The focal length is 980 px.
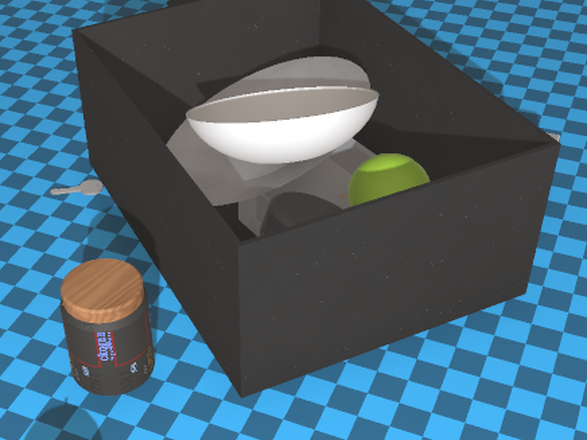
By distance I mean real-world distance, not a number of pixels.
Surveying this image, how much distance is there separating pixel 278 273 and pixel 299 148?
0.13 m

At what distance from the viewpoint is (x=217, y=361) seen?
87.2 cm

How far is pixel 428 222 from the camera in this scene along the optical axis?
0.82 meters

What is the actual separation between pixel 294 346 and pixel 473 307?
191 mm

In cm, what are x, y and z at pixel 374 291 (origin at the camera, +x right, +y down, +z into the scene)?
(6.9, 6.1, 84.3)

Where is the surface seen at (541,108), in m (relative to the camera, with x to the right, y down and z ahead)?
(0.296, -0.133, 1.218)

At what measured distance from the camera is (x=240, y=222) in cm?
102.8

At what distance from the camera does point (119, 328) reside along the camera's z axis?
30.88 inches

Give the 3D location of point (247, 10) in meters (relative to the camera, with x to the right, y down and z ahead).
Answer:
(-0.052, -0.234, 1.099)

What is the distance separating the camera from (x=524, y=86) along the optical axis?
49.52 inches

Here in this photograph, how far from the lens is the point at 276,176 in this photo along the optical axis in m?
0.94

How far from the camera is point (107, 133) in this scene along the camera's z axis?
1.00 metres

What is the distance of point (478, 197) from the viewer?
2.747 feet

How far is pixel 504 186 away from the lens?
33.29 inches
